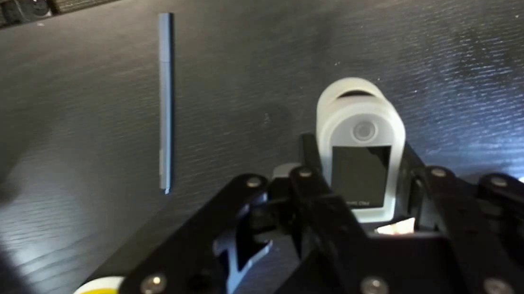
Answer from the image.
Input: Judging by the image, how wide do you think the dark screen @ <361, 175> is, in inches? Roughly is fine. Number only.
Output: 1
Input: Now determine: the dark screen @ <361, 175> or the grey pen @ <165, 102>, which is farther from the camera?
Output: grey pen
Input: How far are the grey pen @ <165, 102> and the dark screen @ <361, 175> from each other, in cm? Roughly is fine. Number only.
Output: 20
